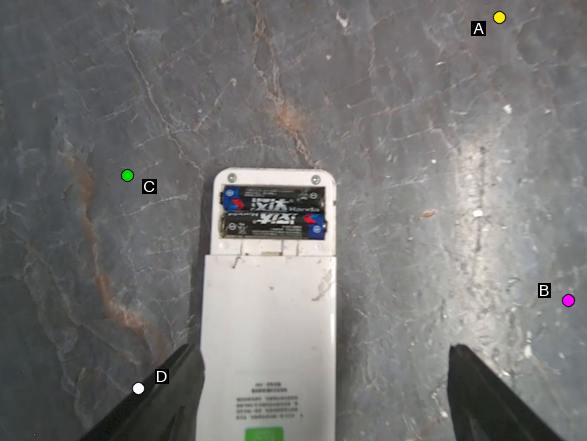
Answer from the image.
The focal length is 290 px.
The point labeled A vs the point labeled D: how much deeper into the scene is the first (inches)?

2 in.

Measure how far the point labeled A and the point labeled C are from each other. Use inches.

8 in.

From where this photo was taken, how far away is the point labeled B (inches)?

5 in.

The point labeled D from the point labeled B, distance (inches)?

7 in.

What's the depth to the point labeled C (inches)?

6 in.

